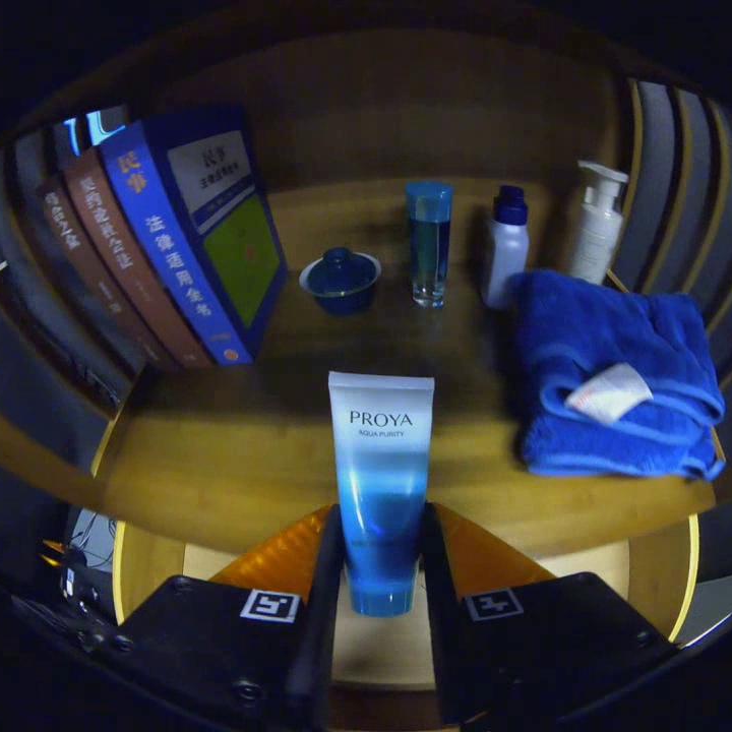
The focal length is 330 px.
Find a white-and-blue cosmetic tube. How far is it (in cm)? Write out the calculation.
Pixel: (379, 447)
Endpoints: (338, 493), (425, 498)
Span in the image = √((425 - 338)² + (498 - 493)²) = 87 px
Real span ≈ 3.3 cm
Distance = focal length × real span / span in the image = 330 × 3.3 / 87 = 12.5 cm
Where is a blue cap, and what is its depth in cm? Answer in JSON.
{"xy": [510, 209], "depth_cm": 18.6}
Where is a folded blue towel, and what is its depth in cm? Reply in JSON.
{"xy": [610, 371], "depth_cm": 13.9}
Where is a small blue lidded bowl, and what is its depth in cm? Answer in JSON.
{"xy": [340, 278], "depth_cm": 25.1}
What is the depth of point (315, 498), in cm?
18.5
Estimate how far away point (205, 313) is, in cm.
21.4
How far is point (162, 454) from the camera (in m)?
0.210
